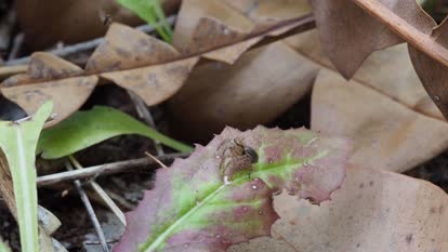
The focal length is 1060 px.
- distance camera to the green seedling leaf at pixel x=95, y=132 (cm): 18.6
- longest extent of the green seedling leaf at pixel x=95, y=132 (cm): 2.6
- measured depth of the small brown spider (cm): 16.3
